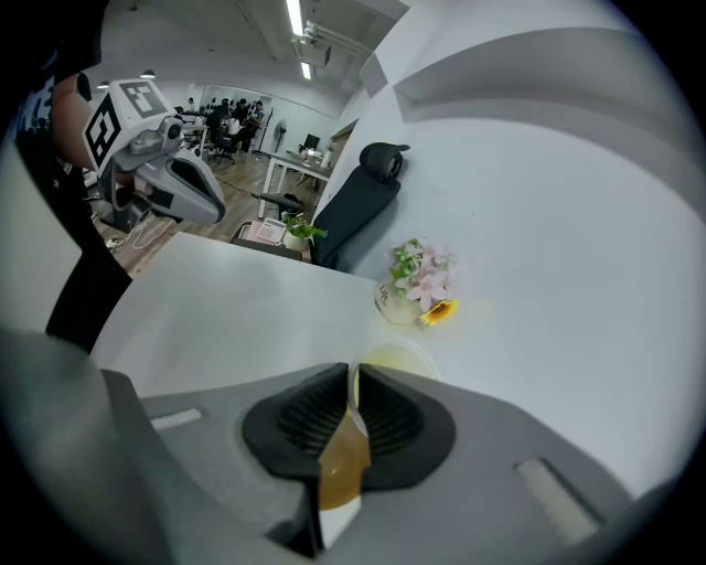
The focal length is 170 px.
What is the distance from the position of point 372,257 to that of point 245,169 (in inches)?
160.81

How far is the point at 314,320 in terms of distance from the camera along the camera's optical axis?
0.285 meters

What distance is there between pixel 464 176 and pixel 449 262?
0.911ft

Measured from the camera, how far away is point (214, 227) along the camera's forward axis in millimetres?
1396

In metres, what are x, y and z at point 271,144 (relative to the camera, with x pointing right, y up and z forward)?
(-2.393, 3.949, 3.747)

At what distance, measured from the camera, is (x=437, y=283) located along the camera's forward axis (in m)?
0.263

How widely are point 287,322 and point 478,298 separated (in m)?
0.361

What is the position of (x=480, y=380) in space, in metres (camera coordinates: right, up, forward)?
(0.235, -0.187, 0.239)

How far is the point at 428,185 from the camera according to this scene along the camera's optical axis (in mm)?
481

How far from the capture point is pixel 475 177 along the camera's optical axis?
0.329m

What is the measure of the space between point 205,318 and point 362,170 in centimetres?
89.9

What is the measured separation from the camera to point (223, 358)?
171 mm

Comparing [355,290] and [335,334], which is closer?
[335,334]

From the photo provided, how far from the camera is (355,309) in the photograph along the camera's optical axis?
0.353 m

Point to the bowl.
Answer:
(338, 465)

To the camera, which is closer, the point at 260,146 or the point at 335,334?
the point at 335,334

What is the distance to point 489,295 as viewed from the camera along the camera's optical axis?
0.270 metres

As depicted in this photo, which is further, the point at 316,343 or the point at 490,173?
the point at 490,173
